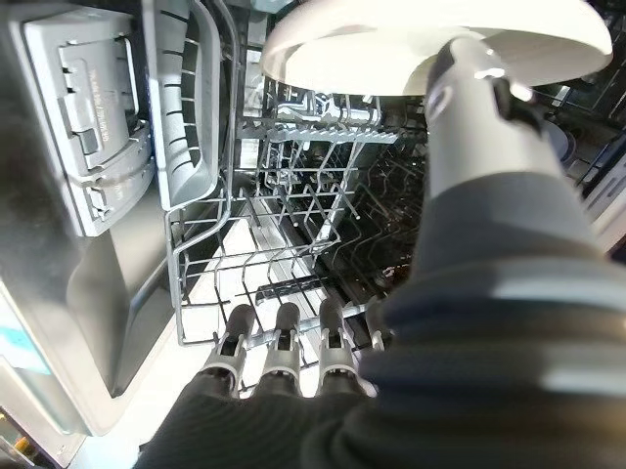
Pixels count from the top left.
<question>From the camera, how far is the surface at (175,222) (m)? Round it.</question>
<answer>~0.29 m</answer>
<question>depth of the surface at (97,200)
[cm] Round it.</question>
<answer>~18 cm</answer>
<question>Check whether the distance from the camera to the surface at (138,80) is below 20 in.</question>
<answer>yep</answer>
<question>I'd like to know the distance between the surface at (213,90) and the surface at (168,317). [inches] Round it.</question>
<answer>~10 in</answer>
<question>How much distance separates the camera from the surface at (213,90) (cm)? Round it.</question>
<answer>~21 cm</answer>
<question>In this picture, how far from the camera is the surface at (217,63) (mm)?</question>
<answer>~194 mm</answer>
